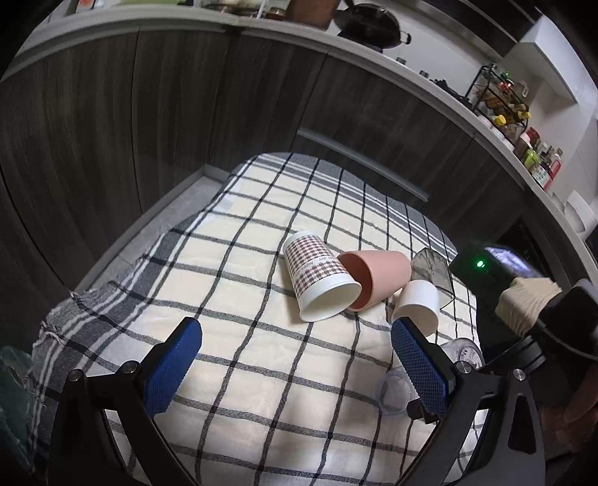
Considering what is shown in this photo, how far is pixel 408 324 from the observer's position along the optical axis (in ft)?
0.317

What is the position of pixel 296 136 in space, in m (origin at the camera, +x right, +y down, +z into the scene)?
(0.000, -0.463, 0.820)

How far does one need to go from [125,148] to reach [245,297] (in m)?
0.610

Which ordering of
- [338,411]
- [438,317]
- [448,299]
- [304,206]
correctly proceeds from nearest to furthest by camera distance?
[338,411] < [438,317] < [448,299] < [304,206]

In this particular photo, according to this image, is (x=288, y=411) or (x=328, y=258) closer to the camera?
(x=288, y=411)

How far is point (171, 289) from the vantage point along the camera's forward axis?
230mm

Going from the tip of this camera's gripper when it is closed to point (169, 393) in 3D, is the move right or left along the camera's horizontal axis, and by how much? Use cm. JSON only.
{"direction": "left", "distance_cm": 5.0}

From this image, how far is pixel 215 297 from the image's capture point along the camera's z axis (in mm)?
244

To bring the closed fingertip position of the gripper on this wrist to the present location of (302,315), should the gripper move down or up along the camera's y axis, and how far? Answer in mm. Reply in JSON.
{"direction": "down", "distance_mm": 32}

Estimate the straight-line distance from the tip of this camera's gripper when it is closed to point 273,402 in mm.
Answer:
130

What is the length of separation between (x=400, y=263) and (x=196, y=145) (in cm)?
93.8

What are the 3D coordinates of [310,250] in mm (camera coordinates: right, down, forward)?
(16, -4, 260)

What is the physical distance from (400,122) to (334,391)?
823 millimetres

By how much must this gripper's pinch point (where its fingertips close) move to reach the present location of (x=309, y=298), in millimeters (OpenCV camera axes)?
(13, 10, 97)

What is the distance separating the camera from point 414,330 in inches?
3.56

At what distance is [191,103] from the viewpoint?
2.138 ft

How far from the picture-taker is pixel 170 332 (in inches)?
7.93

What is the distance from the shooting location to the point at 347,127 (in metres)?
0.739

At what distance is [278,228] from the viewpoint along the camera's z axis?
342 mm

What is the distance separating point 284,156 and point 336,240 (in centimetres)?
25.4

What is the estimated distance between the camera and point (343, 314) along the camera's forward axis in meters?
0.287

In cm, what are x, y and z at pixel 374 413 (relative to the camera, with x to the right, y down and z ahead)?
(9.1, 18.7, 21.0)

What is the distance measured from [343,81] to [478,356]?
0.834 metres

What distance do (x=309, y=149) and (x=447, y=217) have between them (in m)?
0.654

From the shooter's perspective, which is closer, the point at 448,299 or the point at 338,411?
the point at 338,411

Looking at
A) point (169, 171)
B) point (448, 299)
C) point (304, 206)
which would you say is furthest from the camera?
point (169, 171)

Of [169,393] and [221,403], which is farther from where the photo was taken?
[221,403]
